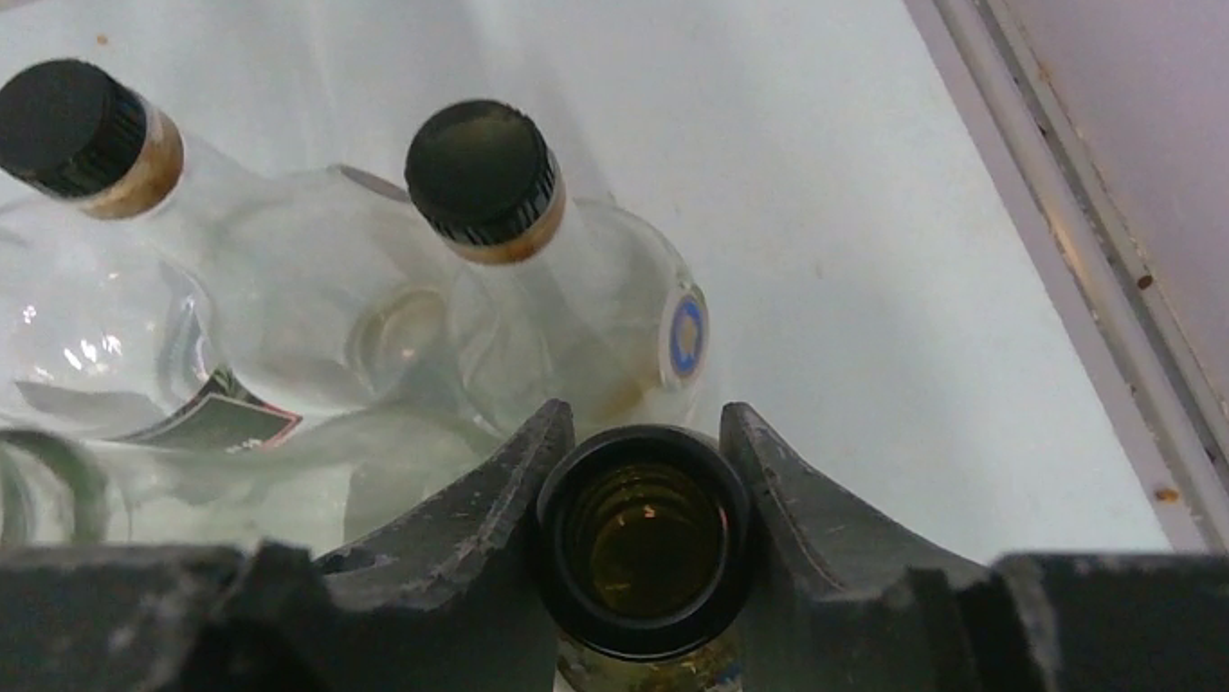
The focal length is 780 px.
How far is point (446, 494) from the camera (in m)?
0.099
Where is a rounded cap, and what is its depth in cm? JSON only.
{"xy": [644, 505], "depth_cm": 11.3}
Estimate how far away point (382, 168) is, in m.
0.432
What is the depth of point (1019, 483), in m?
0.371
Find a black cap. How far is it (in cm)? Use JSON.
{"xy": [65, 125], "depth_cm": 15.7}
